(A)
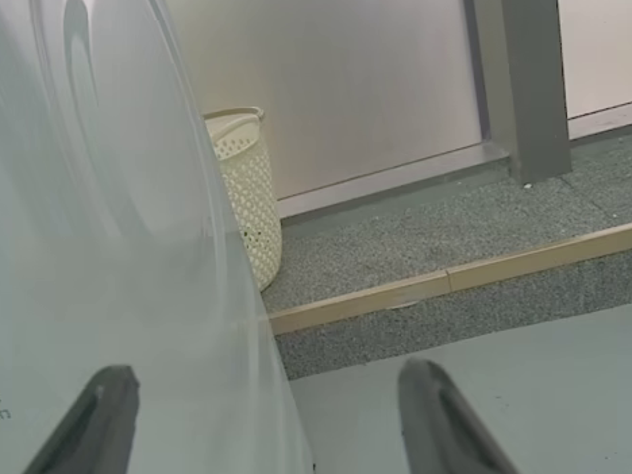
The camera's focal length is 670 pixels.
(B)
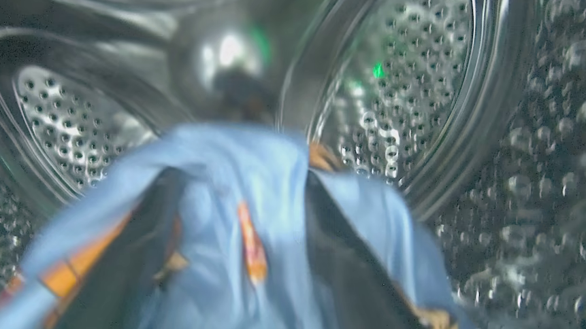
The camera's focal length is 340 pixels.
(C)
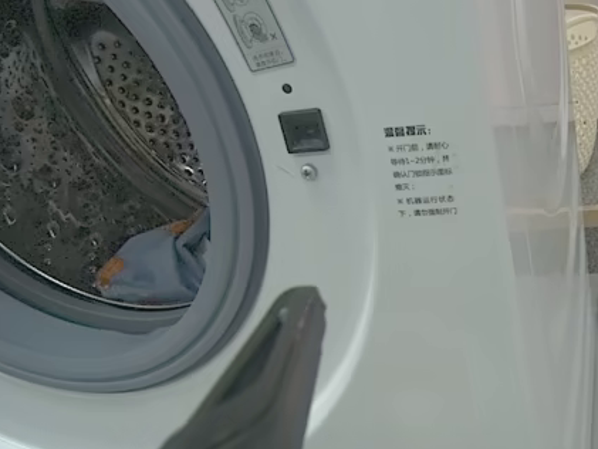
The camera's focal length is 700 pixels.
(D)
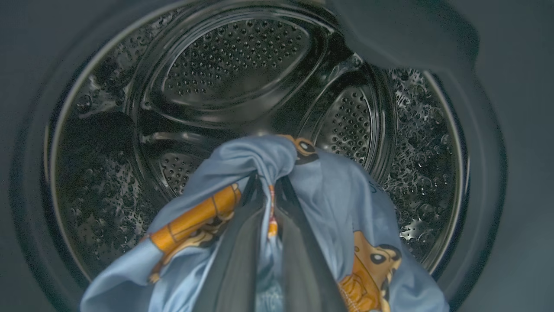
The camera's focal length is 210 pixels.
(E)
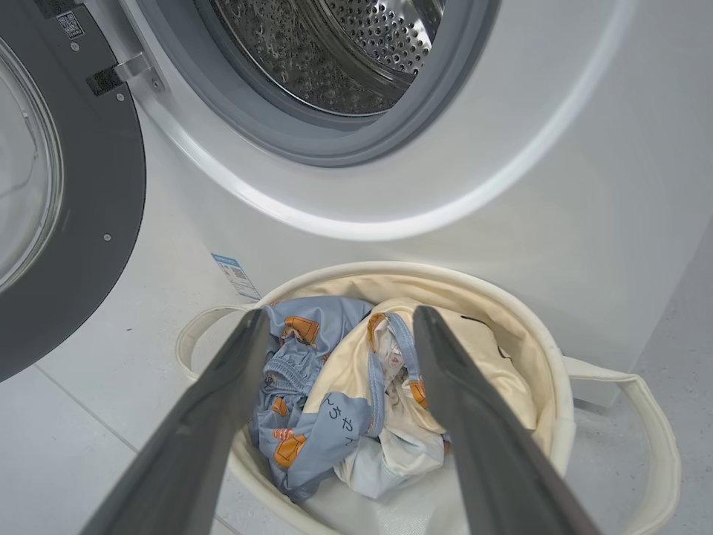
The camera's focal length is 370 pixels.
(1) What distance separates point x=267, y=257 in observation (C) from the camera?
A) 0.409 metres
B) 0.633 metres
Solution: A)
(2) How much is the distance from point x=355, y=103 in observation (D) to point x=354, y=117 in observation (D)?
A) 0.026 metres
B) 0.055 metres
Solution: A)
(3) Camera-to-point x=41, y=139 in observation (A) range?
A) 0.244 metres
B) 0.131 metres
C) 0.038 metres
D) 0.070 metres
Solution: A)
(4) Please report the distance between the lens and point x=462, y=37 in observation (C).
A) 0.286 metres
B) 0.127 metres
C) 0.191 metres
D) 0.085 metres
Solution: A)
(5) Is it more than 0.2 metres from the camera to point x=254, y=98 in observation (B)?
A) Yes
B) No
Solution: A)
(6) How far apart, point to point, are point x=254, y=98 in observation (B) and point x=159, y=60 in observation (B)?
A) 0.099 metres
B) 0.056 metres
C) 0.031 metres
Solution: A)
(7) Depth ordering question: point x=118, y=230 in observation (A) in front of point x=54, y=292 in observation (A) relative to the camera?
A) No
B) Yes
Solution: A)
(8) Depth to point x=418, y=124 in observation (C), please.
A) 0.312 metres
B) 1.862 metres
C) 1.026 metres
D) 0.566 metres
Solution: A)
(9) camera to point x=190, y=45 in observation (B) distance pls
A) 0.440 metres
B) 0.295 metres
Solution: B)
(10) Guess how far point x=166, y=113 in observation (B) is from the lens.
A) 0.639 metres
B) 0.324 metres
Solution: B)
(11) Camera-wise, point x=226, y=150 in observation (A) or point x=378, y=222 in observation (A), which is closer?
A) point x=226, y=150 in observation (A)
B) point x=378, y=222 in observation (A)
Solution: A)
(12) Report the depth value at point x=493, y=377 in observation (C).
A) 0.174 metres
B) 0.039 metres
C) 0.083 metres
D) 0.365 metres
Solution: D)
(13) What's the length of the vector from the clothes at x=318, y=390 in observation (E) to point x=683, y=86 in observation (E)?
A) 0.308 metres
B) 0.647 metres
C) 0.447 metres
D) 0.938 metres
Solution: A)
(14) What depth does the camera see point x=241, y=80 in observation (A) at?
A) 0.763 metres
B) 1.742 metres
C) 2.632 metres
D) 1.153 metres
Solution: D)
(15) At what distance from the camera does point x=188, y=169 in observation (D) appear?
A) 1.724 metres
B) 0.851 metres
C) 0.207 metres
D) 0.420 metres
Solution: D)
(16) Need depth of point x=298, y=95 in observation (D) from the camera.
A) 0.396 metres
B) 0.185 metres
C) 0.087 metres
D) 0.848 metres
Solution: A)
